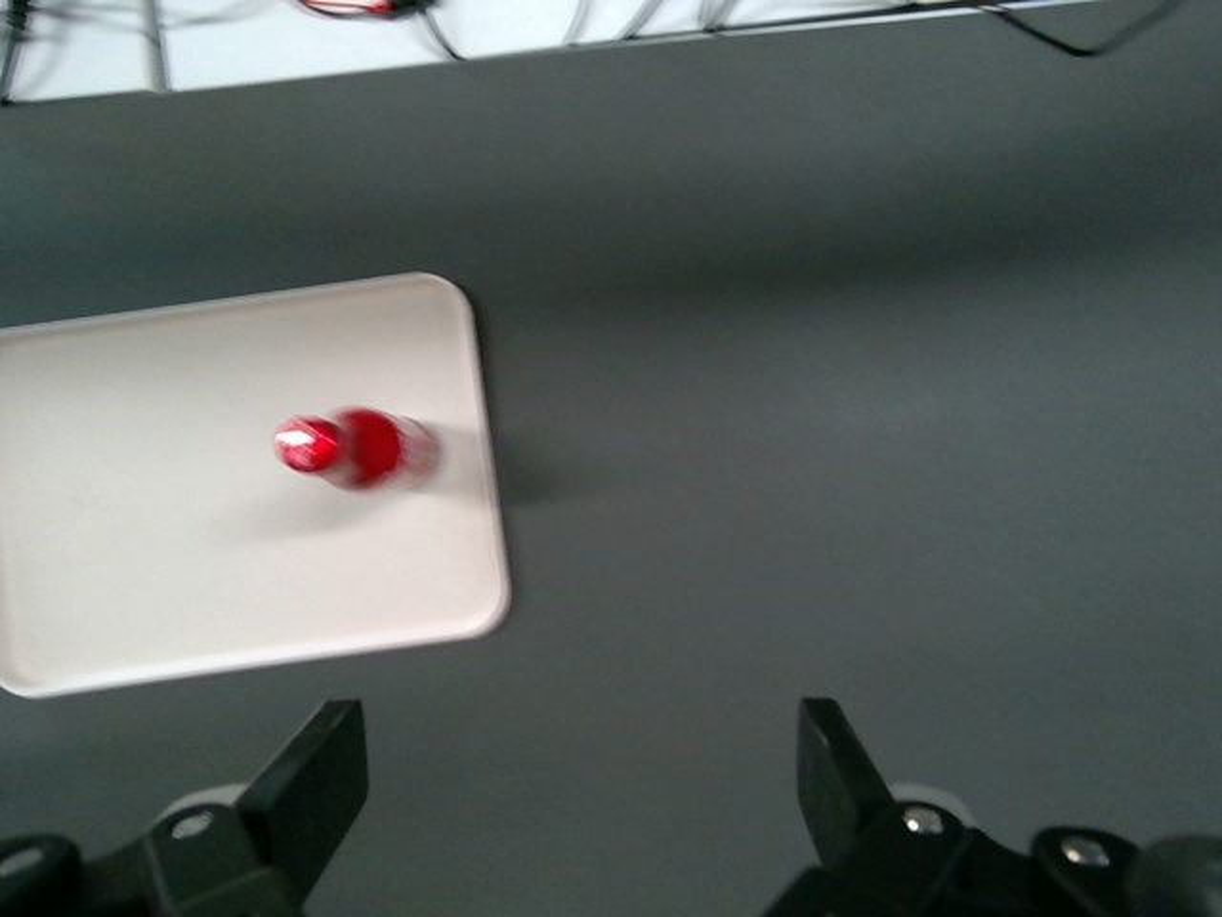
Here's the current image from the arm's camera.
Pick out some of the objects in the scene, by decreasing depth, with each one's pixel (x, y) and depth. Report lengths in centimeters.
- white tray: [151, 528]; 52.5 cm
- red bottle: [359, 447]; 38.0 cm

